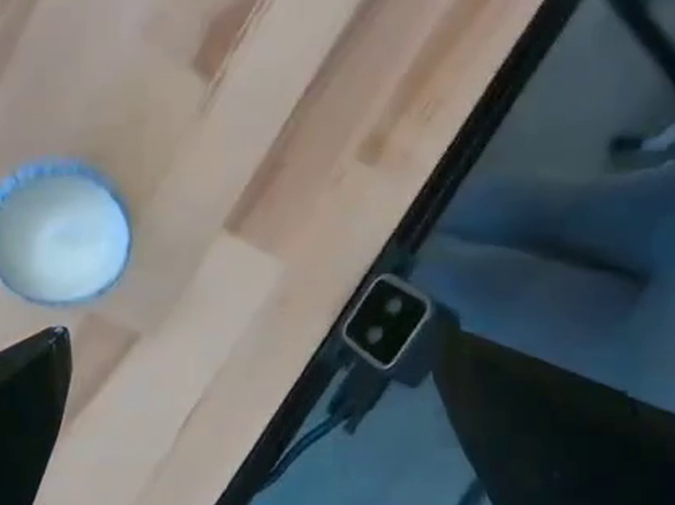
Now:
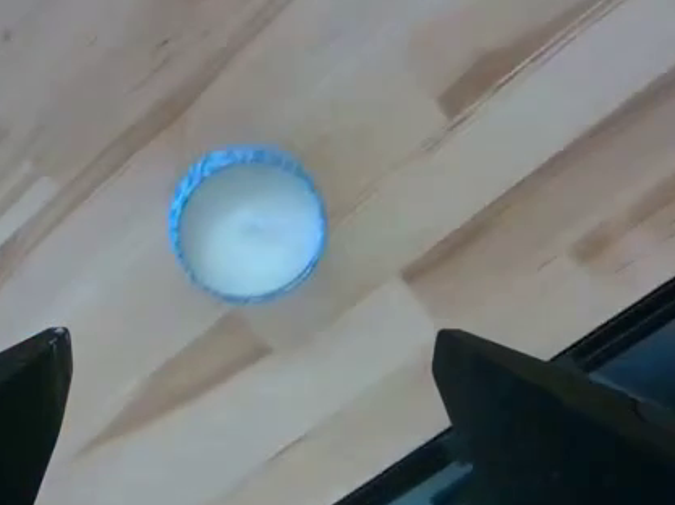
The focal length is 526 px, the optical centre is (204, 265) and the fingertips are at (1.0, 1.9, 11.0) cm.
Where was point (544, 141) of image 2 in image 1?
[296, 74]
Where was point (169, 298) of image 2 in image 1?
[25, 323]
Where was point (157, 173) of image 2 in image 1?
out of view
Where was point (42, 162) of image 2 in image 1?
out of view
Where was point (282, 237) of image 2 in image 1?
[94, 233]
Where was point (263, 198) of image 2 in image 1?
[60, 207]
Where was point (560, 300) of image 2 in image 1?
[367, 200]
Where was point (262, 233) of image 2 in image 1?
[74, 237]
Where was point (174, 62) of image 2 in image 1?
out of view
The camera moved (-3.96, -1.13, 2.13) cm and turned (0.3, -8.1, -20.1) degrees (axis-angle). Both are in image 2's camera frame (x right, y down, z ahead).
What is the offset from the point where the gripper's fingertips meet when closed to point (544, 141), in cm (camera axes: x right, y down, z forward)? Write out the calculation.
In image 1: (296, 74)
Lens distortion: small
Corrected for the turn = (296, 74) rotated by (-0.3, 8.1, 20.1) degrees = (437, 127)
Disparity in x = 437 - 544 = -107 px
Pixels from centre = 437 - 204 = 233 px
Depth = (focal length * move right - pixels from centre * move ahead) / disparity = (526 * (-3.96) - 233 * 2.13) / (-107) = (-2082.96 - 496.29) / (-107) = -2579.25 / (-107) = 24.1 cm
Right of the camera ≈ 15.8 cm
Down from the camera ≈ -5.7 cm
Offset = (right, down, depth) - fingertips = (15.8, -5.7, 24.1) - (1.0, 1.9, 11.0) = (14.8, -7.6, 13.1) cm
Would the fingertips close on that exact spot? no
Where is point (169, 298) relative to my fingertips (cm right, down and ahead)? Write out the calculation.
In image 1: (25, 323)
Lens distortion: small
Corrected for the turn = (25, 323) rotated by (-0.3, 8.1, 20.1) degrees = (94, 273)
Disparity in x = 94 - 169 = -75 px
Pixels from centre = 94 - 204 = -110 px
Depth = (focal length * move right - pixels from centre * move ahead) / disparity = (526 * (-3.96) - (-110) * 2.13) / (-75) = (-2082.96 - (-234.3)) / (-75) = -1848.66 / (-75) = 24.6 cm
Right of the camera = (x - centre x) * depth / focal length = (169 - 204) * 24.6 / 526 = -1.6 cm
Down from the camera = (y - centre y) * depth / focal length = (298 - 265) * 24.6 / 526 = 1.5 cm
Offset = (right, down, depth) - fingertips = (-1.6, 1.5, 24.6) - (1.0, 1.9, 11.0) = (-2.6, -0.4, 13.6) cm
Would the fingertips close on that exact spot? no
